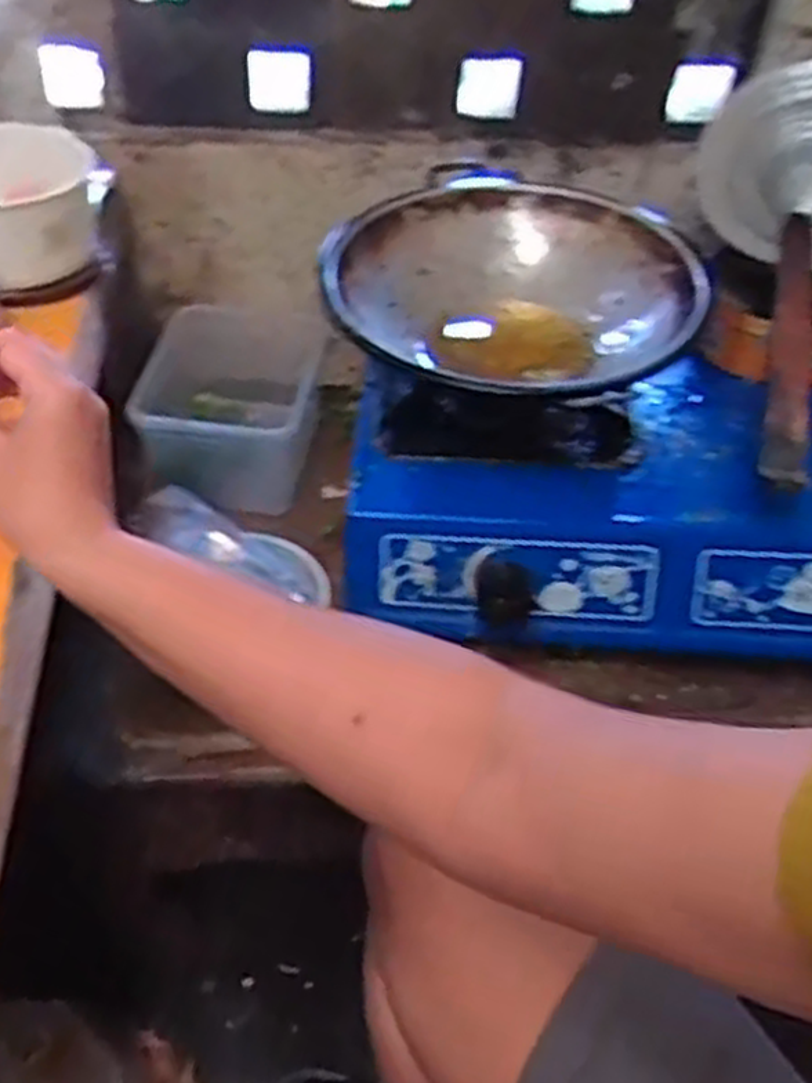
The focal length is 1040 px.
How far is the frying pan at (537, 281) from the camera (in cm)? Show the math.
Opposite edges: (321, 245), (699, 330)
Actual size ≈ 32.7 cm
Size in the image = √((699 - 321)² + (330 - 245)²) = 387 px
Distance from the camera = focal length · actual size / size in the image = 1040 · 32.7 / 387 = 87.9 cm
